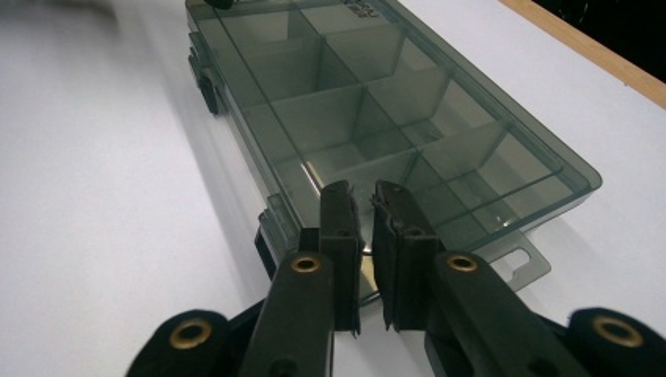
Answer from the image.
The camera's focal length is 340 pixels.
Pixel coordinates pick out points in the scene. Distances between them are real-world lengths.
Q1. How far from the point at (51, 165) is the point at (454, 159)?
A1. Approx. 20.7 centimetres

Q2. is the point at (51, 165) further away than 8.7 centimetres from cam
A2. Yep

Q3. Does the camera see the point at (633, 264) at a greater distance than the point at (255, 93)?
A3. Yep

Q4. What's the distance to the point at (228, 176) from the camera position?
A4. Approx. 18.3 centimetres

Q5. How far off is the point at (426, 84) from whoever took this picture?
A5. Approx. 19.8 centimetres

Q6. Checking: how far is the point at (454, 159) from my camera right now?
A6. Approx. 17.6 centimetres

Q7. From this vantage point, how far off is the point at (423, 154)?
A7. Approx. 15.5 centimetres

